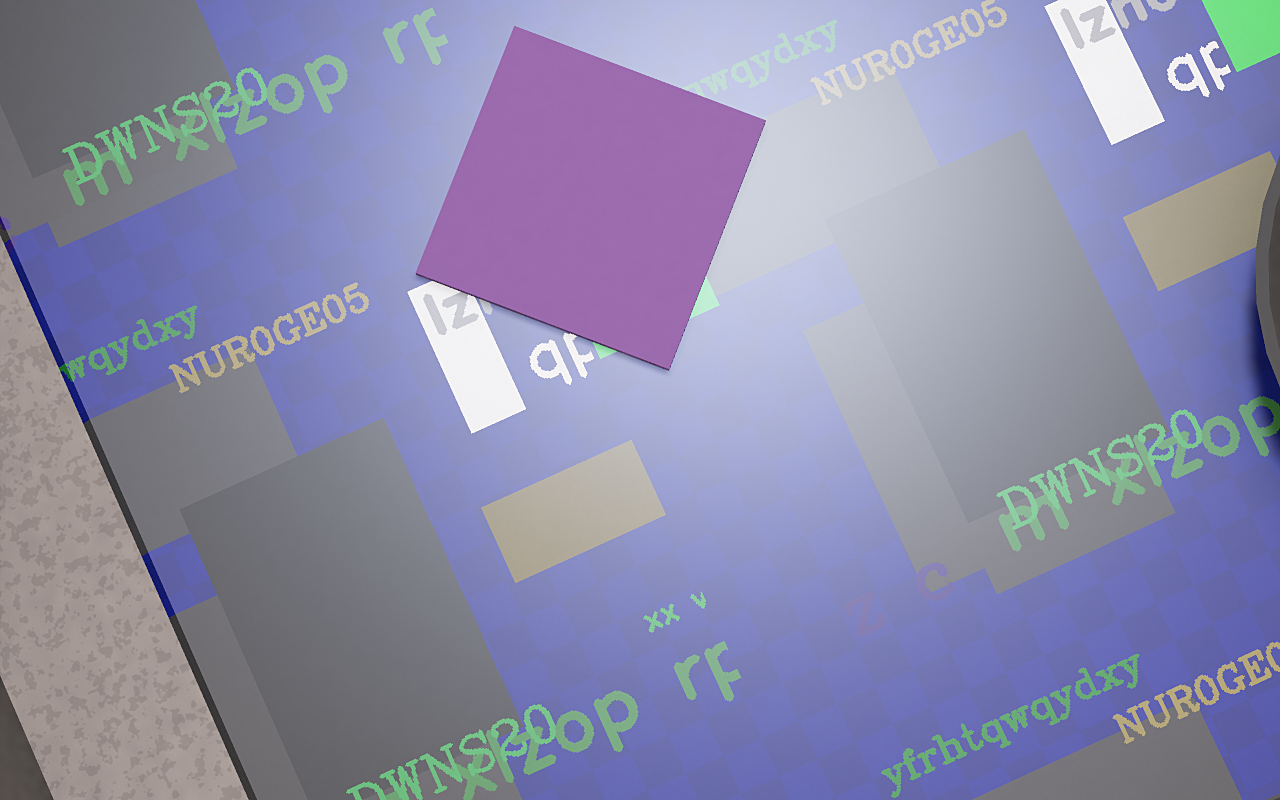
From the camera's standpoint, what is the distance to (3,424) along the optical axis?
1.711m

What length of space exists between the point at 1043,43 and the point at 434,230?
0.153 m

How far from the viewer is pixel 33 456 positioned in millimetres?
1708

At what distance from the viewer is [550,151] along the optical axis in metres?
0.925

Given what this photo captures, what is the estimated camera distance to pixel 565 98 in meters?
0.927

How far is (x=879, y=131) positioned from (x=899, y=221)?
0.022 m

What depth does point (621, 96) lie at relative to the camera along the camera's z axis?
92.7cm

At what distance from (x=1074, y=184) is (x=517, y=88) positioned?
13.5 centimetres

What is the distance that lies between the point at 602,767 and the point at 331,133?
0.164 metres

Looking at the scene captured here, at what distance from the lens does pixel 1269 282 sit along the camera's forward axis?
0.890 metres

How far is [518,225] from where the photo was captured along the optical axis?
0.922 m

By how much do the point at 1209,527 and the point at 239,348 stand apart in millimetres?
233

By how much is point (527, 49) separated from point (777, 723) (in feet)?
0.562

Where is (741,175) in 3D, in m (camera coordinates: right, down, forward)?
(0.024, -0.053, 0.924)

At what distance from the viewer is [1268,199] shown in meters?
0.893

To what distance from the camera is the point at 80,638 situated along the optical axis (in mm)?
1696

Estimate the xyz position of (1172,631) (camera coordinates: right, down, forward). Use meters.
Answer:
(0.125, 0.054, 0.911)

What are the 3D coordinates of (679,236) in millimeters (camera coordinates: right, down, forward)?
(9, -39, 922)
